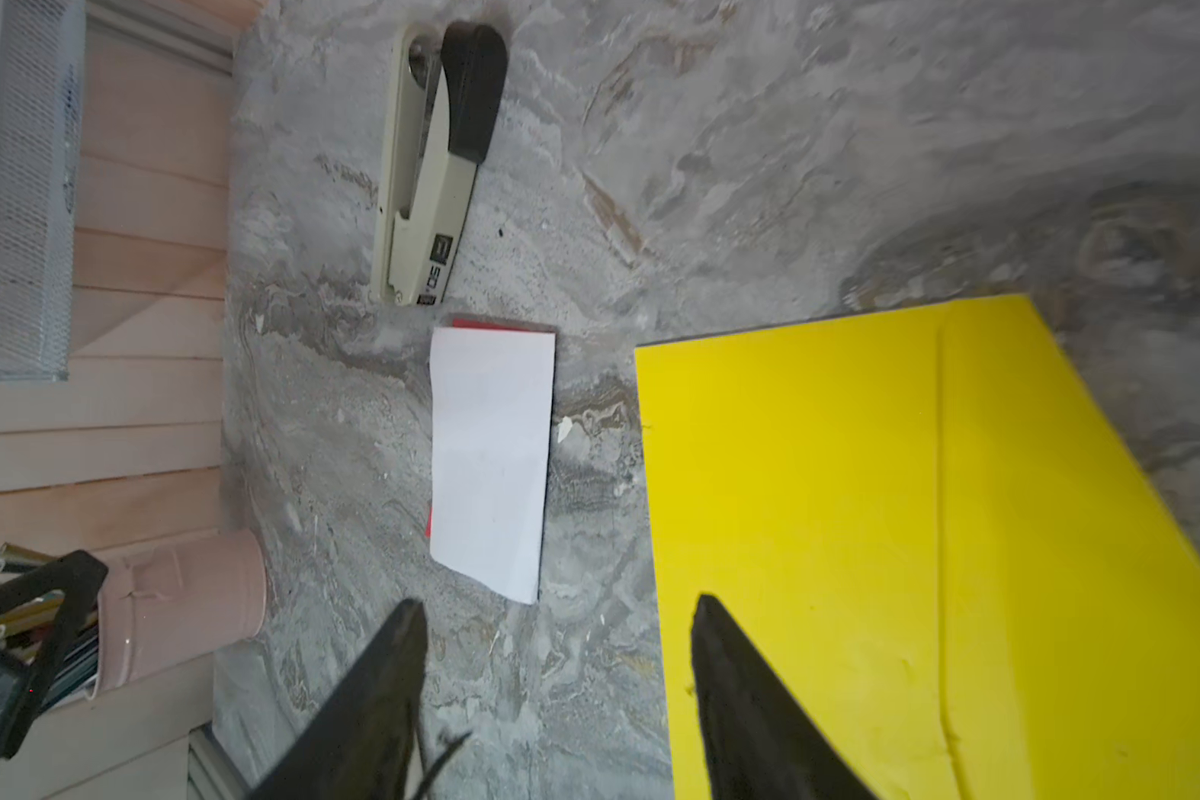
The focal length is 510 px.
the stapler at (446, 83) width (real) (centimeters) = 5.5
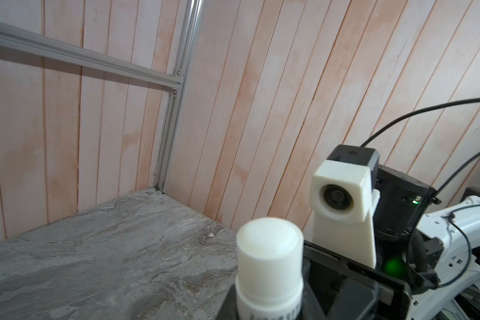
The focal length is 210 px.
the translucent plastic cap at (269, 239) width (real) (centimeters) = 2.2
